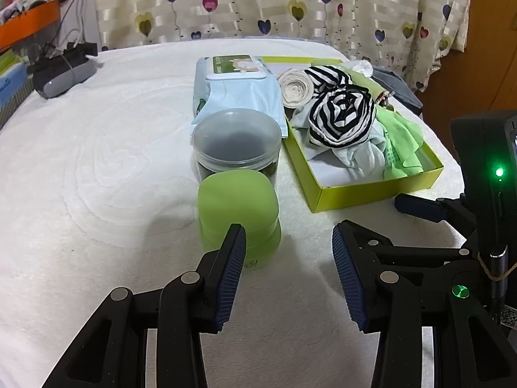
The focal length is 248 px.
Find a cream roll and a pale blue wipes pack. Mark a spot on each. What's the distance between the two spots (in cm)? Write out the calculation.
Cream roll: at (294, 90), depth ≈ 25.7 cm
Pale blue wipes pack: at (235, 90), depth ≈ 22.8 cm
Offset across the image ≈ 5.8 cm
Depth offset = 25.7 − 22.8 = 2.9 cm
Total distance = √(offset across the image² + depth offset²) = √(5.8² + 2.9²) = 6.5 cm
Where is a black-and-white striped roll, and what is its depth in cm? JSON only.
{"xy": [341, 110], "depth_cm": 21.9}
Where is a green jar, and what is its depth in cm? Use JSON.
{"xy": [237, 211], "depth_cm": 13.6}
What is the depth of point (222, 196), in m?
0.141
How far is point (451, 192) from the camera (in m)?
0.252
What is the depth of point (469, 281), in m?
0.085
